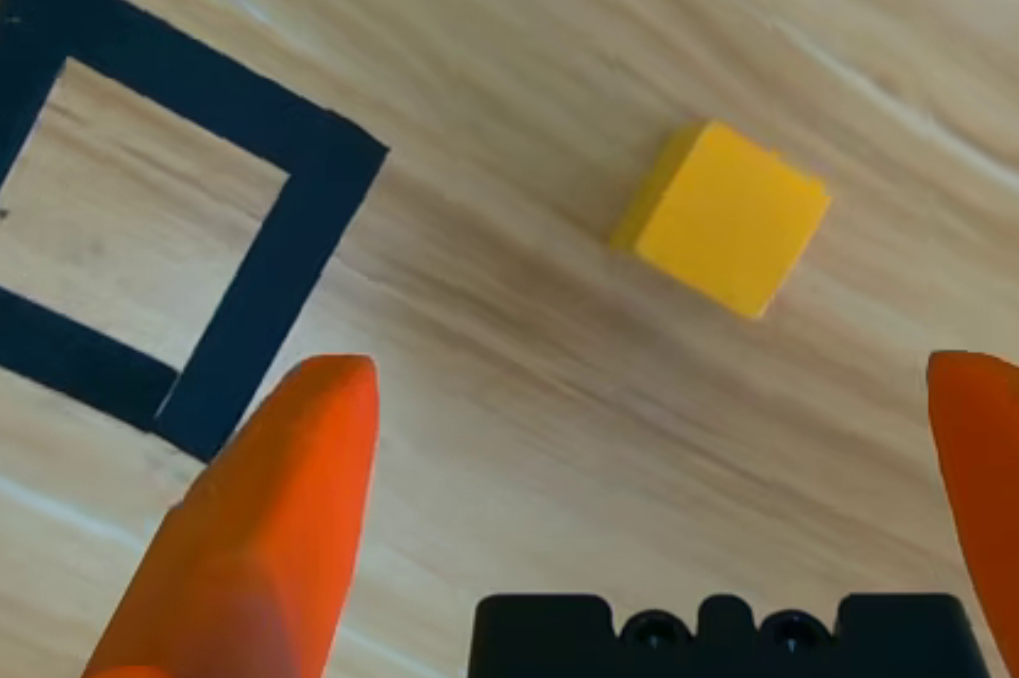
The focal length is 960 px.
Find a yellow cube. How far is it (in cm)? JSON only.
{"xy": [726, 216], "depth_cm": 24.1}
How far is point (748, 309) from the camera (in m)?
0.247
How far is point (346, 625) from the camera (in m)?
0.282
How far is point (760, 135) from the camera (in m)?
0.282
